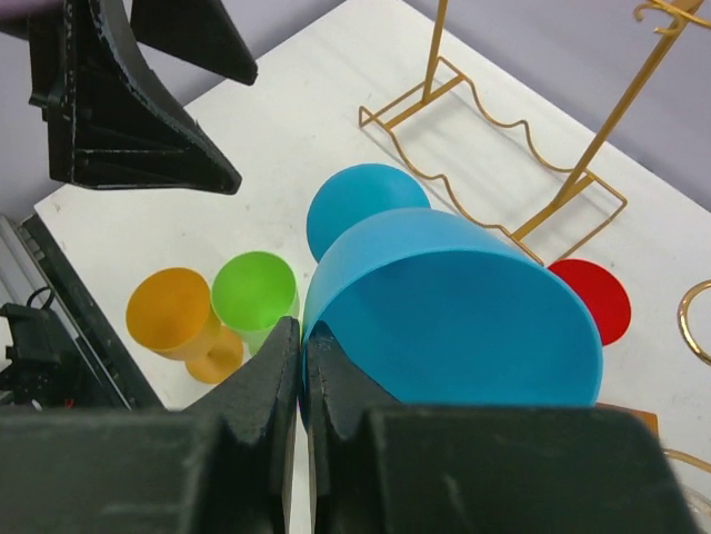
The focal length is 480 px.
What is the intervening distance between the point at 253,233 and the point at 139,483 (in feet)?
2.140

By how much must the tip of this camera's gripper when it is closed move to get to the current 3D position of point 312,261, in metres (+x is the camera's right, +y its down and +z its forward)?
(-0.042, -0.025, 0.499)

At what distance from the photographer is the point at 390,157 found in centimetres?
71.8

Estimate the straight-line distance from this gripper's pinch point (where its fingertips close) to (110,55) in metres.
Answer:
0.116

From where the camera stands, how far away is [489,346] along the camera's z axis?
16.1 centimetres

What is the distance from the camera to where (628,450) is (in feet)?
0.112

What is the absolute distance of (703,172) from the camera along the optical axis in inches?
26.11

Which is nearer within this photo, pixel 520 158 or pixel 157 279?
pixel 157 279

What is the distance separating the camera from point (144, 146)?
0.680ft

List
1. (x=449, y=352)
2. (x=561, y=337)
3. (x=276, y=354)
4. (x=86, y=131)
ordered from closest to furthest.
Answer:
(x=276, y=354)
(x=561, y=337)
(x=449, y=352)
(x=86, y=131)

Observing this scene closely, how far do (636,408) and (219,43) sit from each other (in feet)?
1.876

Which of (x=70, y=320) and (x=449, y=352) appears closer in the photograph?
(x=449, y=352)

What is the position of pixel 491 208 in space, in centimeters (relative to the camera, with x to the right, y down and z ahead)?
(18.5, -8.0, 68.0)

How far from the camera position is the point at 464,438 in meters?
0.033

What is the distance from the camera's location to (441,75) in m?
0.783

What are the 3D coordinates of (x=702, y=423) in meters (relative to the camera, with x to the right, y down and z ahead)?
(0.382, 0.173, 0.566)

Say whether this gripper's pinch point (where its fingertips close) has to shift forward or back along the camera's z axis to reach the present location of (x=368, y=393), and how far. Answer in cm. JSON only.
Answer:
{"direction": "back", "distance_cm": 6.1}

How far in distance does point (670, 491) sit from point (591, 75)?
0.778m

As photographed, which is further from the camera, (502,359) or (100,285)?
(100,285)

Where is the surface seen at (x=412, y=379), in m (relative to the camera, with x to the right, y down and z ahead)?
(0.019, 0.039, 0.169)

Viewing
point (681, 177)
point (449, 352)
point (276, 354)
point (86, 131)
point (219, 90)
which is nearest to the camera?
point (276, 354)

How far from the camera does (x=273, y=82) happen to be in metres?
0.782

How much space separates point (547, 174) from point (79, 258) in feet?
2.204

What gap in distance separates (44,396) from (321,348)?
534 mm

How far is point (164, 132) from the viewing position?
204mm

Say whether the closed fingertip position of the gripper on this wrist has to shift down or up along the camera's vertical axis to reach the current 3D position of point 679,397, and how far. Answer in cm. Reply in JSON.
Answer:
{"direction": "down", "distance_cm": 13.0}

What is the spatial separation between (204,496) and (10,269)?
767 millimetres
